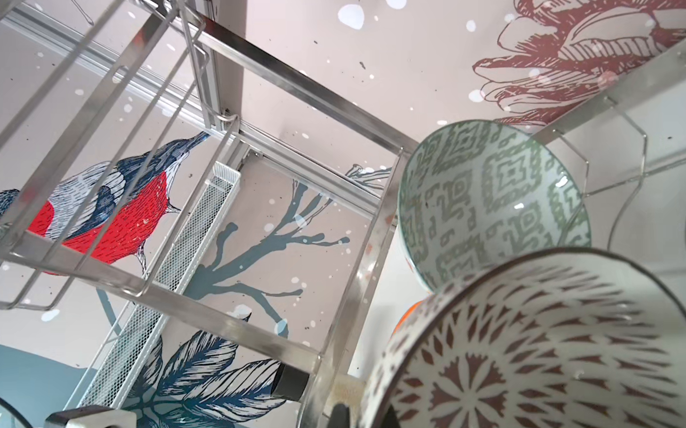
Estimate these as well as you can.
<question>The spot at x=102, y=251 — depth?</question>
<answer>59.9 centimeters.</answer>
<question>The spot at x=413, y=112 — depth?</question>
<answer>47.7 centimeters.</answer>
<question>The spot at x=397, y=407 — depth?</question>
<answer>10.8 centimeters.</answer>
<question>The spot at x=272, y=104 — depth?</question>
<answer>60.4 centimeters.</answer>
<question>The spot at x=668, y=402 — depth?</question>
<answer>10.0 centimeters.</answer>
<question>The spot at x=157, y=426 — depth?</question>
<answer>55.5 centimeters.</answer>
